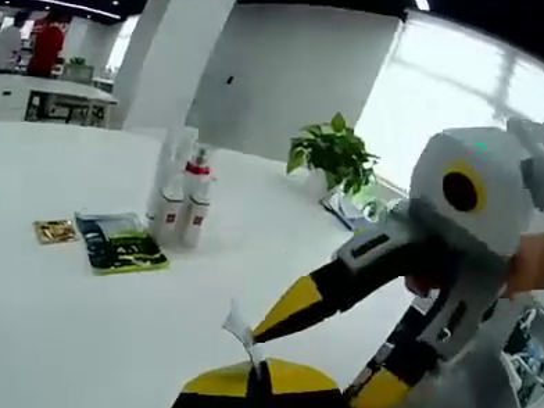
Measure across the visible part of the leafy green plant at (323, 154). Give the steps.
True span ≈ 37.9 cm
Edges: (302, 129), (355, 192)
Span in pixels = sqrt((355 - 302)^2 + (192 - 129)^2) = 82 px
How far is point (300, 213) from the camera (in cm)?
95.4
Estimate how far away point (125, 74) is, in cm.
248.1
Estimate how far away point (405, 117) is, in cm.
225.1
